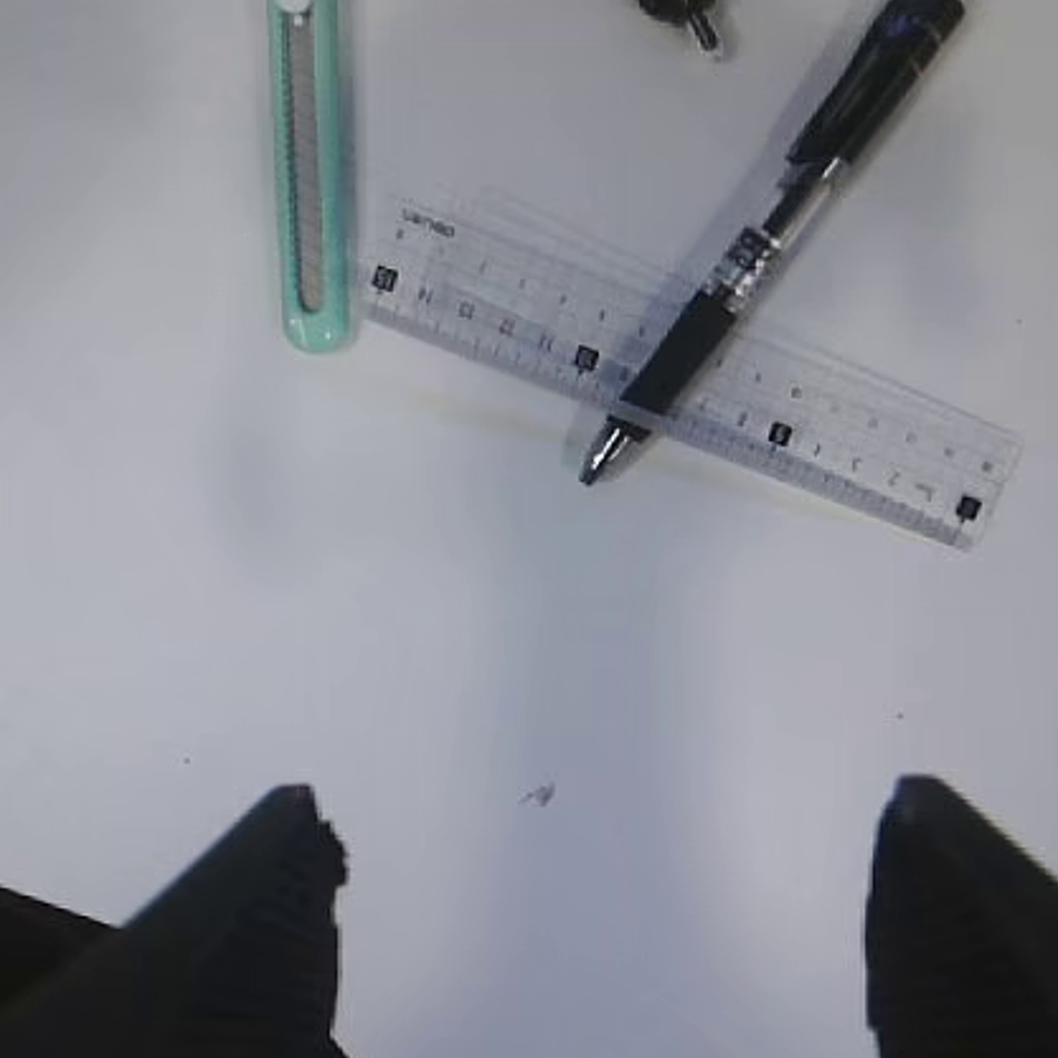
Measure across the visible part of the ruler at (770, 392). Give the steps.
Actual size: about 15.9 cm
Edge pixels: (378, 235), (1002, 485)
Size in the image = sqrt((1002 - 378)^2 + (485 - 235)^2) = 672 px
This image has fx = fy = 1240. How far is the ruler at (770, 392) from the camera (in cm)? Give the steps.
Depth = focal length * actual size / size in the image = 1240 * 15.9 / 672 = 29.3 cm
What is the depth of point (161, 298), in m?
0.314
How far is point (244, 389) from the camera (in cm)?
31.5
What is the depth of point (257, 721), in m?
0.325
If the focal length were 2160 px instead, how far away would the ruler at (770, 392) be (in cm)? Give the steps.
Depth = focal length * actual size / size in the image = 2160 * 15.9 / 672 = 51.1 cm
